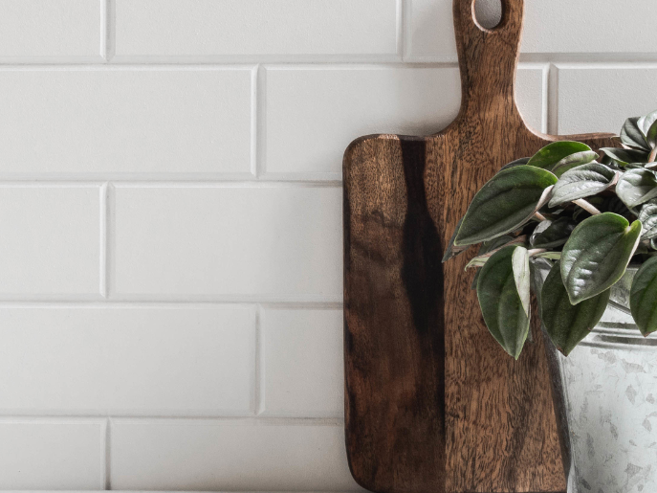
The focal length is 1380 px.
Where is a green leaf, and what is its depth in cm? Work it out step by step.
Pixel: (506, 297)
Edge pixels: (504, 247), (513, 357)
Apparent size = sqrt((513 - 504)^2 + (357 - 247)^2) = 110 px
Real size ≈ 6.3 cm
Depth = focal length * real size / apparent size = 1380 * 6.3 / 110 = 79.0 cm
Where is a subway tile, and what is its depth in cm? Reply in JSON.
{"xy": [110, 359], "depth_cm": 96.8}
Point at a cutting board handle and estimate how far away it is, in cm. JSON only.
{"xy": [489, 50], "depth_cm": 93.7}
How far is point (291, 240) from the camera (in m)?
0.962
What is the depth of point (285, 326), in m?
0.964
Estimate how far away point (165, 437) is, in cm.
97.0
